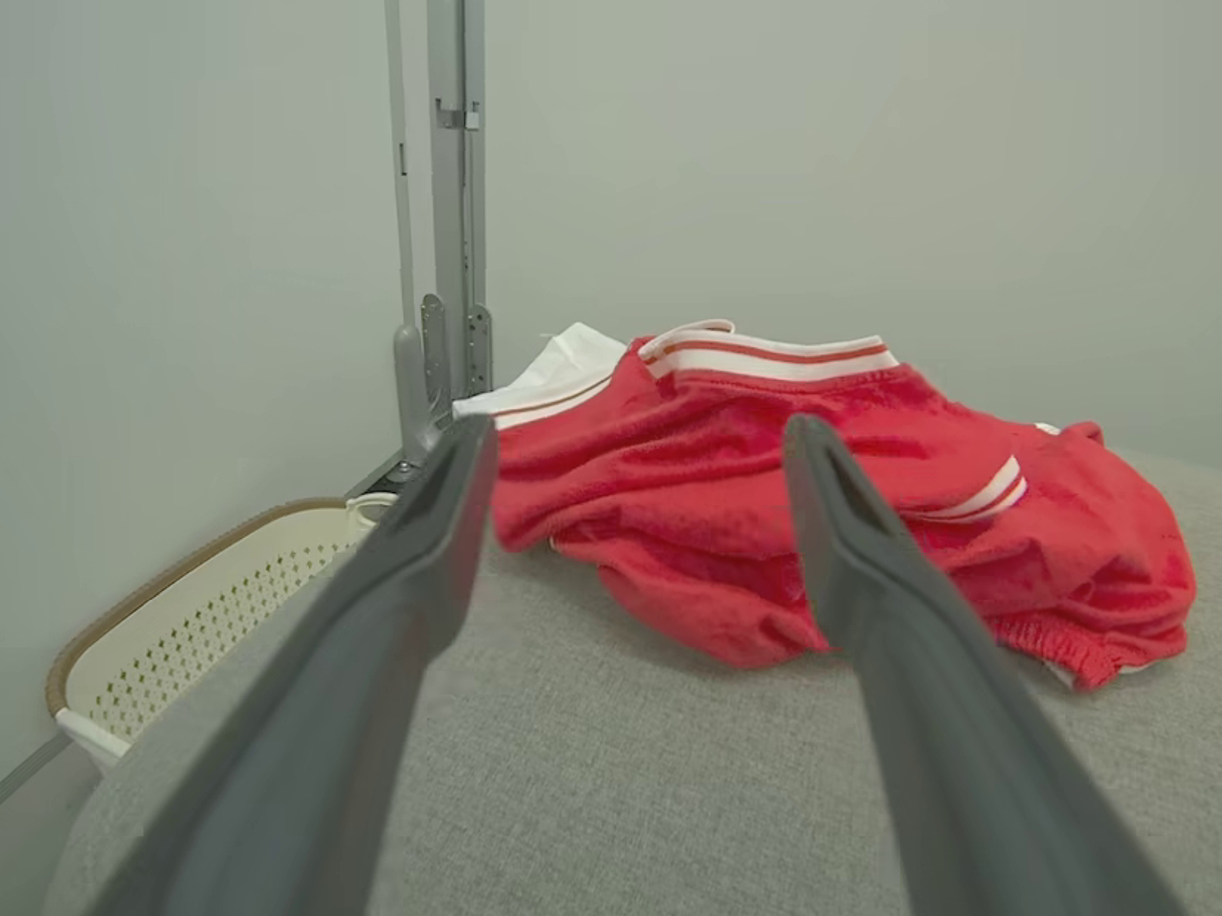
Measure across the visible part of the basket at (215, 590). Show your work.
Real span: about 30.3 cm
Endpoints: (62, 730), (314, 500)
Apparent span = sqrt((314 - 62)^2 + (730 - 500)^2) = 341 px
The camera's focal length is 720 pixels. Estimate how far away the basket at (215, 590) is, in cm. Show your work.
Distance = focal length * real span / apparent span = 720 * 30.3 / 341 = 64.0 cm
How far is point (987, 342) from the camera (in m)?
0.78
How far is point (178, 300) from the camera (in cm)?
58.8
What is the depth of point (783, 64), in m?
0.75
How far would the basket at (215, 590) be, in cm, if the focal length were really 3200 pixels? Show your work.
Distance = focal length * real span / apparent span = 3200 * 30.3 / 341 = 284.3 cm
